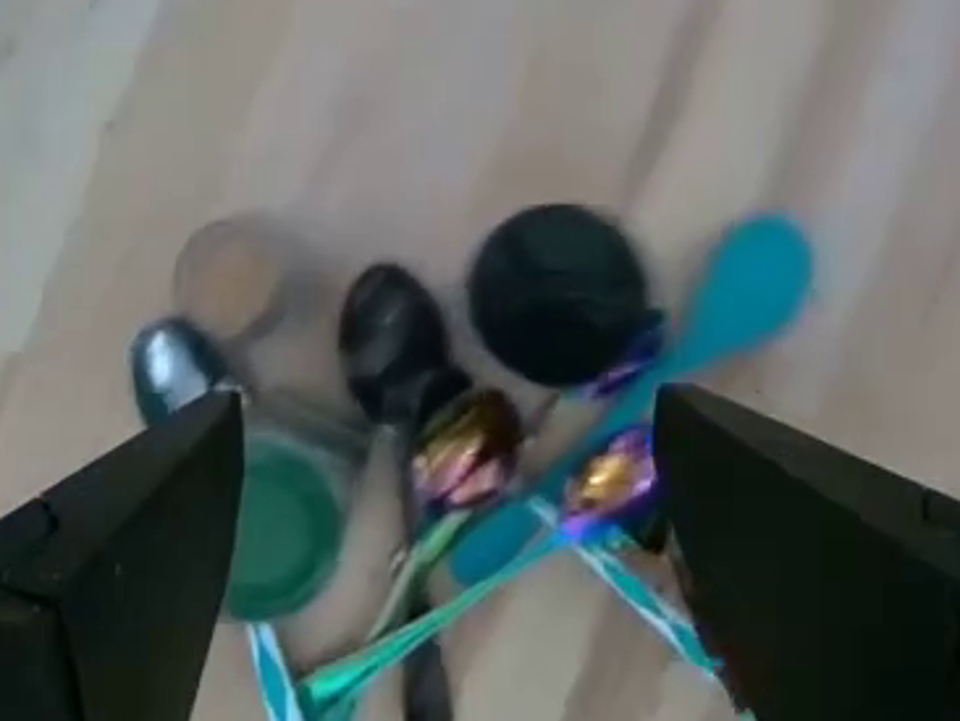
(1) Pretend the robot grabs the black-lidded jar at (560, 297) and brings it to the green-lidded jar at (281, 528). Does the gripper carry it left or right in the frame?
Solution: left
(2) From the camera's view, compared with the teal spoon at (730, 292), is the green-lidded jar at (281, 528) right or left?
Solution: left
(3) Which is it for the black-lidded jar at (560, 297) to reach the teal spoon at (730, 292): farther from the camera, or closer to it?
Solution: farther
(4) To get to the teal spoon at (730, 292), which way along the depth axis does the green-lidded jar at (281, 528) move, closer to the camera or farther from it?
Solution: farther
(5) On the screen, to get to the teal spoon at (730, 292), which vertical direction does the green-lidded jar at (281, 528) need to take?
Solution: up
